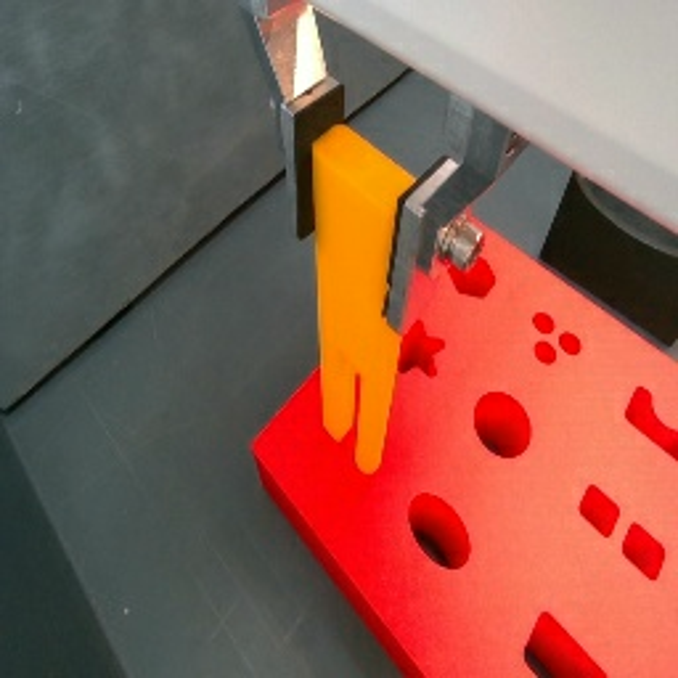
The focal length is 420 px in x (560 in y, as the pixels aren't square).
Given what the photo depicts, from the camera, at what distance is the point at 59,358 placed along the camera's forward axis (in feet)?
1.118

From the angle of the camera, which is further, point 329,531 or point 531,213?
point 531,213

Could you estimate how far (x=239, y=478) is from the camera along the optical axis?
300 mm

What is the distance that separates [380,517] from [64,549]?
0.216 meters

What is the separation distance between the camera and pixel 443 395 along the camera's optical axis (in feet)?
0.889

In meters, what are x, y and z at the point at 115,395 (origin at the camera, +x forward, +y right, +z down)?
(0.333, -0.174, 0.033)

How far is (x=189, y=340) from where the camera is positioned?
0.356 m

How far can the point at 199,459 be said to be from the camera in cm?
30.7

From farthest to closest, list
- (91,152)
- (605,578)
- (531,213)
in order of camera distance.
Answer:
1. (531,213)
2. (91,152)
3. (605,578)

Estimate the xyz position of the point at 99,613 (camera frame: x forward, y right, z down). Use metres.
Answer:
(0.262, -0.148, 0.130)

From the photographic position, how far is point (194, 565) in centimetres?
27.3

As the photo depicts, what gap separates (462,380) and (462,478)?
5.2 cm

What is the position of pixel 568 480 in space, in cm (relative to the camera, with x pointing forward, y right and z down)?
(24.3, 14.0, 6.2)

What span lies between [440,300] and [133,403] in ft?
0.811

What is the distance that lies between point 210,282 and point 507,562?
29.5 cm

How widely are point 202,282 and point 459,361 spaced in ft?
0.779

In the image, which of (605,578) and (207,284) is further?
(207,284)

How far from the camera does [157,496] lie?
0.295m

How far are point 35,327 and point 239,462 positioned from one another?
0.189m

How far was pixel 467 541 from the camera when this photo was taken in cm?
23.3

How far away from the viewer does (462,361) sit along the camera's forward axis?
28.3 centimetres

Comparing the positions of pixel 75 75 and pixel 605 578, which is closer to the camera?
pixel 605 578

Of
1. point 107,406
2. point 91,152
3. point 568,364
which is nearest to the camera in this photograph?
point 568,364
